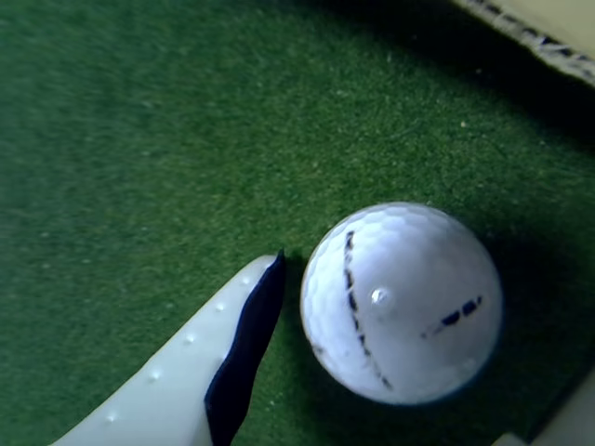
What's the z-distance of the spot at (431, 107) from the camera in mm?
96 millimeters
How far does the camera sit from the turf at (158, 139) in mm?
102 millimeters
